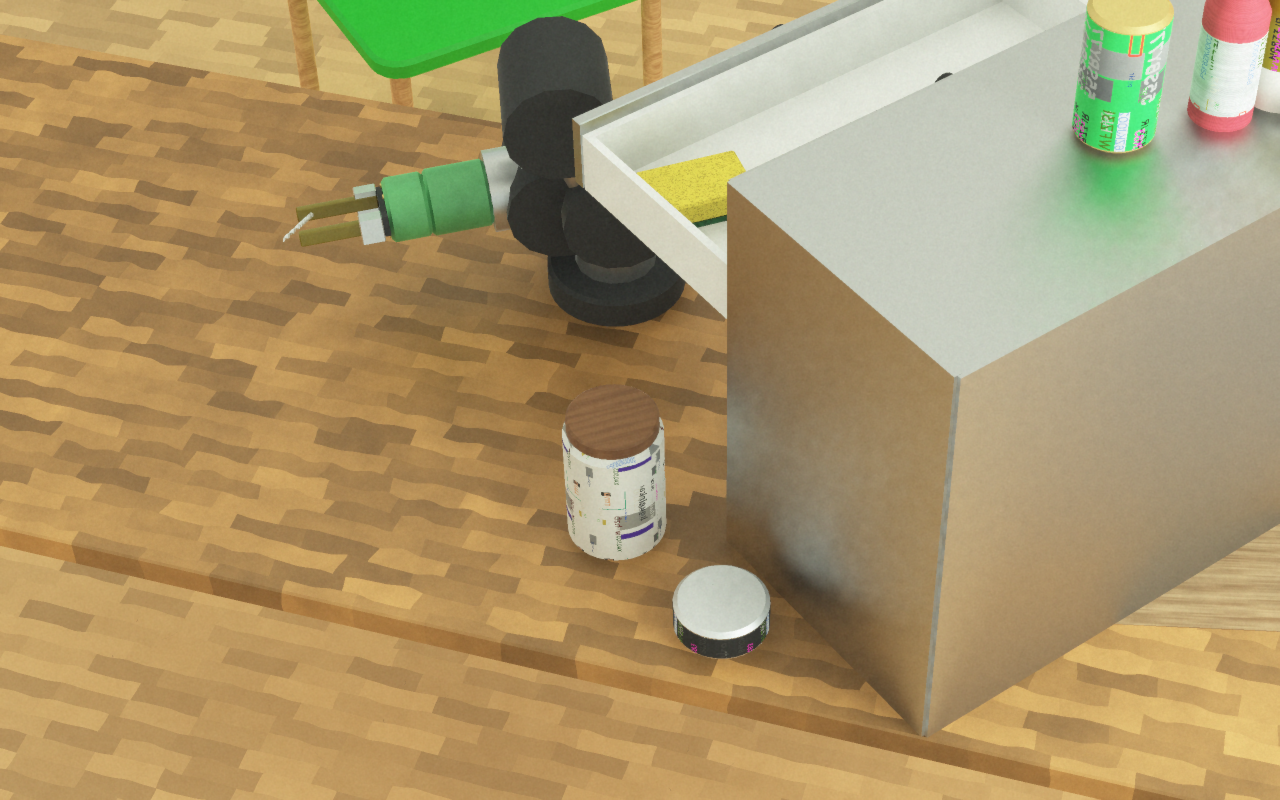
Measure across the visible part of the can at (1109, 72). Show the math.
Real span ~ 6.5 cm
Edges: (1079, 68), (1163, 79)
Span in pixels = sqrt((1163 - 1079)**2 + (79 - 68)**2) = 85 px
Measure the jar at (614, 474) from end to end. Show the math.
Real span ~ 16.0 cm
Edges: (610, 384), (618, 559)
Span in pixels = sqrt((618 - 610)**2 + (559 - 384)**2) = 175 px
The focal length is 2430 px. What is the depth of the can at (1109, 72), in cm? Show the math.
Depth = focal length * real span / span in pixels = 2430 * 6.5 / 85 = 185.8 cm
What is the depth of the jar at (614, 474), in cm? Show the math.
Depth = focal length * real span / span in pixels = 2430 * 16.0 / 175 = 222.2 cm
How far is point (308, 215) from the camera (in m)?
2.39
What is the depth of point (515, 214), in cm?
235.2
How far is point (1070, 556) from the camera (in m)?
2.00
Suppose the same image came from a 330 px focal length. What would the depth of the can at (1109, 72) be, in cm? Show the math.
Depth = focal length * real span / span in pixels = 330 * 6.5 / 85 = 25.2 cm
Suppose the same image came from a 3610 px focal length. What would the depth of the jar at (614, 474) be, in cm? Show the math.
Depth = focal length * real span / span in pixels = 3610 * 16.0 / 175 = 330.1 cm
